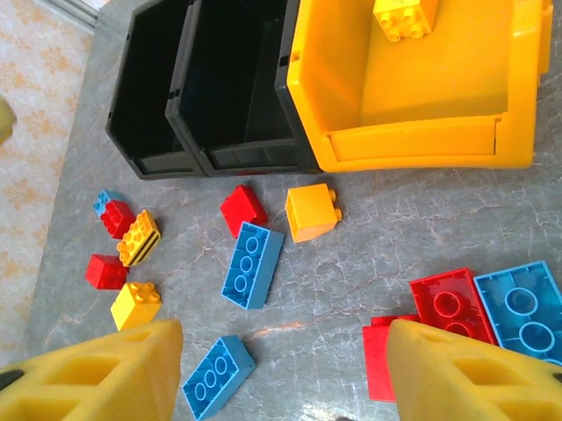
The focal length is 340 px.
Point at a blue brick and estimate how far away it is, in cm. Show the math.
Location: (226, 364)
Opposite edges: (199, 364), (234, 392)
Apparent size = sqrt((234 - 199)^2 + (392 - 364)^2) = 45 px
Physical size: about 3.7 cm
Depth = focal length * physical size / apparent size = 340 * 3.7 / 45 = 28.0 cm
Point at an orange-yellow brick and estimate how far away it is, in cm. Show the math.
Location: (402, 17)
Opposite edges: (378, 21), (434, 21)
Apparent size = 434 - 378 = 56 px
Physical size: about 3.8 cm
Depth = focal length * physical size / apparent size = 340 * 3.8 / 56 = 23.1 cm
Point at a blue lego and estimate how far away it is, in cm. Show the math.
Location: (248, 280)
Opposite edges: (240, 306), (264, 228)
Apparent size = sqrt((264 - 240)^2 + (306 - 228)^2) = 82 px
Physical size: about 6.4 cm
Depth = focal length * physical size / apparent size = 340 * 6.4 / 82 = 26.5 cm
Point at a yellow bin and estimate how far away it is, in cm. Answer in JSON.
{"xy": [445, 98], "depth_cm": 22.2}
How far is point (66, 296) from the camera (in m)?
0.513
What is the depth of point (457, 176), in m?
0.211
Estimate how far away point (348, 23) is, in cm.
23.7
